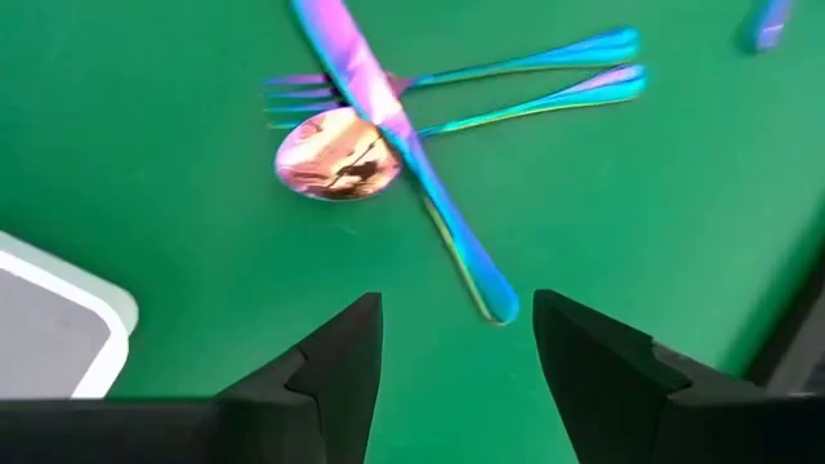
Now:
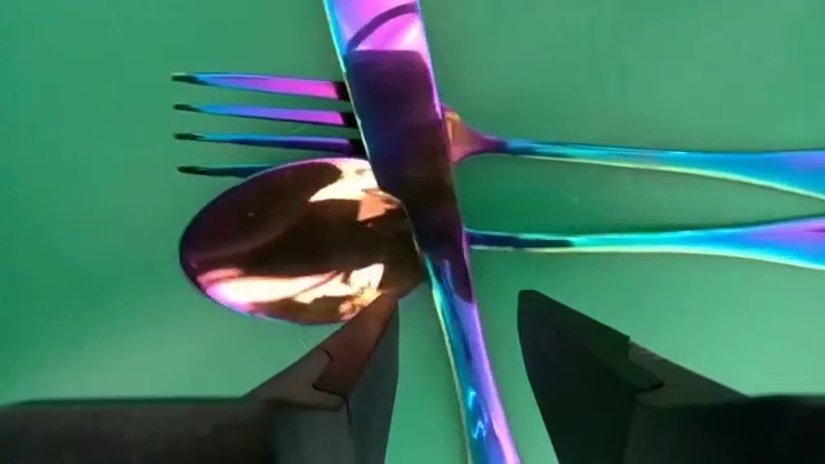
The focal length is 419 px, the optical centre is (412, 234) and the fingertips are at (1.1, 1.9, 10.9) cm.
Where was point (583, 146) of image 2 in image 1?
[459, 70]
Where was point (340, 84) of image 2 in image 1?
[325, 73]
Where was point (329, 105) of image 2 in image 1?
[323, 85]
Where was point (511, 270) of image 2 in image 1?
[445, 146]
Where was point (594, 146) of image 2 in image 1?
[465, 69]
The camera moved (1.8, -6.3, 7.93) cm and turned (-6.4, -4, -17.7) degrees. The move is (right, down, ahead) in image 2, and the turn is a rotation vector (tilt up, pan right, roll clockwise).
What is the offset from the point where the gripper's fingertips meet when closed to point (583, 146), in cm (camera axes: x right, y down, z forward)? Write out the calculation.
Same point in image 1: (459, 70)
Lens distortion: small
Corrected for the turn = (459, 70) rotated by (6.4, 4, 17.7) degrees = (550, 40)
Shift in y = 40 - 146 = -106 px
Pixels from centre = 40 - 234 = -194 px
Depth = (focal length * move down - pixels from centre * move ahead) / shift = (419 * (-6.3) - (-194) * 7.93) / (-106) = (-2639.7 - (-1538.42)) / (-106) = -1101.28 / (-106) = 10.4 cm
Right of the camera = (x - centre x) * depth / focal length = (583 - 412) * 10.4 / 419 = 4.2 cm
Down from the camera = (y - centre y) * depth / focal length = (146 - 234) * 10.4 / 419 = -2.2 cm
Offset = (right, down, depth) - fingertips = (4.2, -2.2, 10.4) - (1.1, 1.9, 10.9) = (3.1, -4.1, -0.5) cm
If I closed now, would that point be between the fingertips? no
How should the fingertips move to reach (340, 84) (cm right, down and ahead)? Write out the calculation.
Same point in image 1: (325, 73)
Lens distortion: small
Corrected for the turn = (325, 73) rotated by (6.4, 4, 17.7) degrees = (413, 3)
Shift in y = 3 - 84 = -81 px
Pixels from centre = 3 - 234 = -231 px
Depth = (focal length * move down - pixels from centre * move ahead) / shift = (419 * (-6.3) - (-231) * 7.93) / (-81) = (-2639.7 - (-1831.83)) / (-81) = -807.87 / (-81) = 10.0 cm
Right of the camera = (x - centre x) * depth / focal length = (340 - 412) * 10.0 / 419 = -1.7 cm
Down from the camera = (y - centre y) * depth / focal length = (84 - 234) * 10.0 / 419 = -3.6 cm
Offset = (right, down, depth) - fingertips = (-1.7, -3.6, 10.0) - (1.1, 1.9, 10.9) = (-2.8, -5.5, -0.9) cm
If I closed now, would that point be between the fingertips? no
